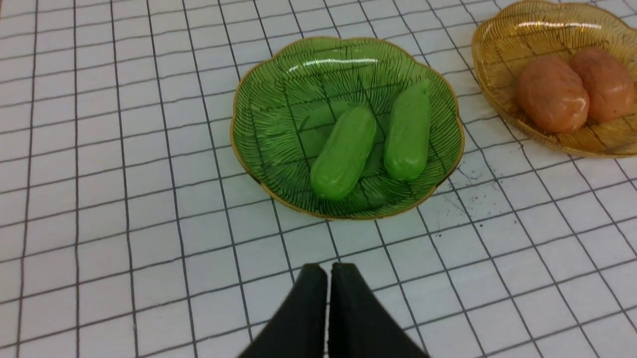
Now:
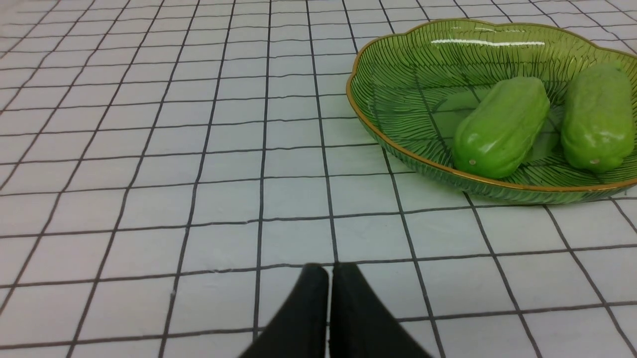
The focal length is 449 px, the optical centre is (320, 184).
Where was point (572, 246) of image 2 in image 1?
[386, 243]
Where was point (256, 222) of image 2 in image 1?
[180, 258]
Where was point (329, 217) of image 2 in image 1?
[232, 245]
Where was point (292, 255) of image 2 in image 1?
[210, 282]
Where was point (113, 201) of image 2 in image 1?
[68, 259]
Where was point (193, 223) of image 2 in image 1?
[134, 267]
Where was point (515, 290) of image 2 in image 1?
hidden
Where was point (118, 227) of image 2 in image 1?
[79, 281]
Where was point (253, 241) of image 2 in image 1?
[180, 276]
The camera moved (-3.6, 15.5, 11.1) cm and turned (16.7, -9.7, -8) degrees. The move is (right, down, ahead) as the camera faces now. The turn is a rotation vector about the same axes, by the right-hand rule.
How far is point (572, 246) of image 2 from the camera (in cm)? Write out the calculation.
In image 1: (386, 243)
Lens distortion: small
Corrected for the turn = (386, 243) rotated by (-16.7, 9.7, 8) degrees = (457, 407)
Disparity in y = 407 - 246 = 161 px
Pixels from centre = 407 - 184 = 223 px
Depth = (focal length × move down - pixels from centre × move ahead) / disparity = (449 × 15.5 - 223 × 11.1) / 161 = (6959.5 - 2475.3) / 161 = 4484.2 / 161 = 27.9 cm
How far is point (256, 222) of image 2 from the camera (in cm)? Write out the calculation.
In image 1: (180, 258)
Lens distortion: small
Corrected for the turn = (180, 258) rotated by (-16.7, 9.7, 8) degrees = (233, 380)
Disparity in y = 380 - 222 = 158 px
Pixels from centre = 380 - 184 = 196 px
Depth = (focal length × move down - pixels from centre × move ahead) / disparity = (449 × 15.5 - 196 × 11.1) / 158 = (6959.5 - 2175.6) / 158 = 4783.9 / 158 = 30.3 cm
